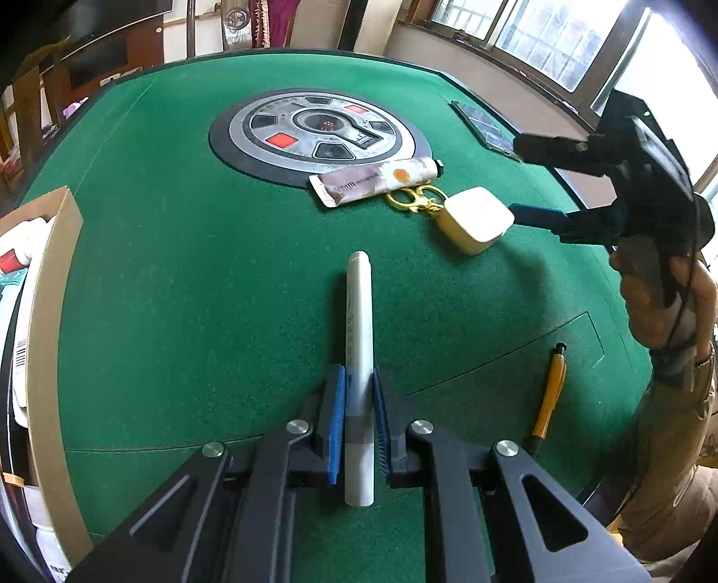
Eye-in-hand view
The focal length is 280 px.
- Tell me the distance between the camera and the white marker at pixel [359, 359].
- About 4.7in
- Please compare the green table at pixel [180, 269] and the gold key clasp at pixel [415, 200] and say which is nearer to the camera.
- The green table
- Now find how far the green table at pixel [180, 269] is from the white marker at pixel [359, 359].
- About 4.5in
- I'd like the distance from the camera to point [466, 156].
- About 11.0in
